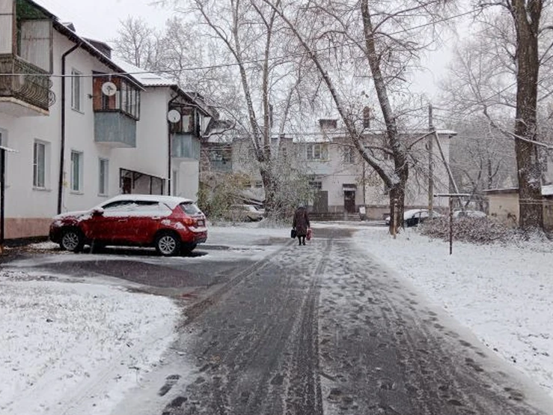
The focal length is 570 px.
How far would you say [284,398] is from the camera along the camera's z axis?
172 inches

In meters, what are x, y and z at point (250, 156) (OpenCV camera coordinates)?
(-1.69, -3.31, 37.01)

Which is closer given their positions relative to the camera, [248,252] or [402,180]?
[248,252]

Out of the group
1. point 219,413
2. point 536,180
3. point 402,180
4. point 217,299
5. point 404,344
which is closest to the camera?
point 219,413

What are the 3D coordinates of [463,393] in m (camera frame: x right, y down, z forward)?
(1.47, 1.46, 4.53)

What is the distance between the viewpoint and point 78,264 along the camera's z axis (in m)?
12.0

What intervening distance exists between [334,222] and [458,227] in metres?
27.6

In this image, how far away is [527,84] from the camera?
20.0 m

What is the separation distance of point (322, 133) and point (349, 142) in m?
2.01

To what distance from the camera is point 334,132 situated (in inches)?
1102

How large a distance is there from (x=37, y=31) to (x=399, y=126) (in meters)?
14.7

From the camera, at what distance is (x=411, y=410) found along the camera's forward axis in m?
4.16

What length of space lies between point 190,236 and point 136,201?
176cm

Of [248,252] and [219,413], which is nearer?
[219,413]

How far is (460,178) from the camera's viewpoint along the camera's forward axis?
5949 centimetres

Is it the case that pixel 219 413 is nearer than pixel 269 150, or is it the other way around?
pixel 219 413

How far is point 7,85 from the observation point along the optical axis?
551 inches

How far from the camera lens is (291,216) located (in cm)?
3344

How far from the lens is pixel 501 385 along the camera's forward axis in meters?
4.75

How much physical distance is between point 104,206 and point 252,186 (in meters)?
26.2

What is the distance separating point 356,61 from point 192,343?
61.7ft

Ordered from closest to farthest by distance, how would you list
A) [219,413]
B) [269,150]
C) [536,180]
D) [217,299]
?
[219,413] → [217,299] → [536,180] → [269,150]

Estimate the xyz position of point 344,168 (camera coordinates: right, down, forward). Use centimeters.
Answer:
(607, -351, 5123)
